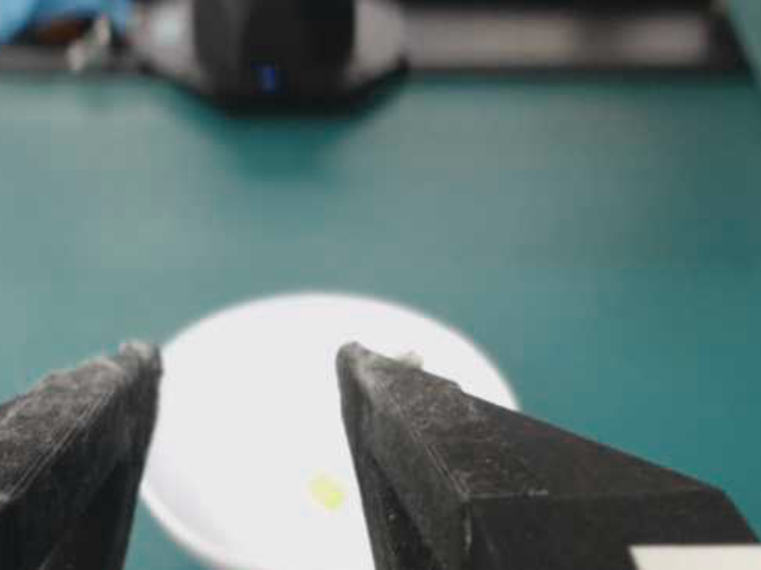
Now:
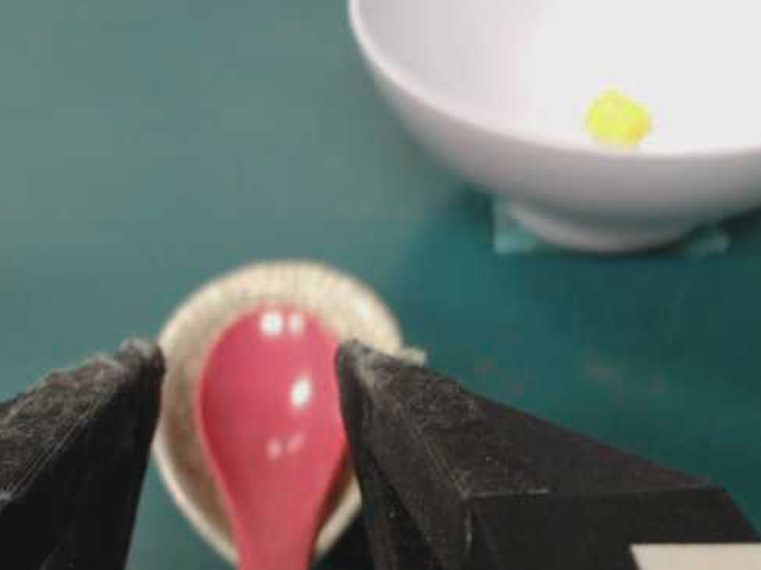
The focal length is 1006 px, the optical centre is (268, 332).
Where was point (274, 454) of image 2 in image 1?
out of view
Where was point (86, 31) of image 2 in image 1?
out of view
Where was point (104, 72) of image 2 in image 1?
out of view
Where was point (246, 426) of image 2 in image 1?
out of view
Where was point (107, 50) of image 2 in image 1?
out of view
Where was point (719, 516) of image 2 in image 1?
on the gripper
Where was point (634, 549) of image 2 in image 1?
on the gripper
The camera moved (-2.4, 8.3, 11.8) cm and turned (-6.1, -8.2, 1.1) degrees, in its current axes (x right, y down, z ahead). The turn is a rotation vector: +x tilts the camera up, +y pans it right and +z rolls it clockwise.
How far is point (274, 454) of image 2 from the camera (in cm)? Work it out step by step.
In image 1: out of view, so can't triangulate
Depth ~ 23.2 cm
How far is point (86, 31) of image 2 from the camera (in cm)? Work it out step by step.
In image 1: out of view, so can't triangulate
Depth ~ 42.8 cm
